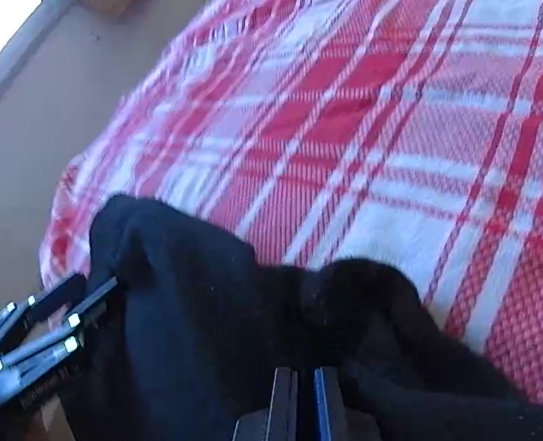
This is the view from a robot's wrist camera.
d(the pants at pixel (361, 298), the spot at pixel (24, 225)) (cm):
149.4
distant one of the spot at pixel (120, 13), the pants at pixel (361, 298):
spot at pixel (120, 13)
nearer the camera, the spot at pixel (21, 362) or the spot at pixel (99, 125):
spot at pixel (21, 362)
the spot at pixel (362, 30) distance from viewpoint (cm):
24.6
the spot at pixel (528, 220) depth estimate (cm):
11.1
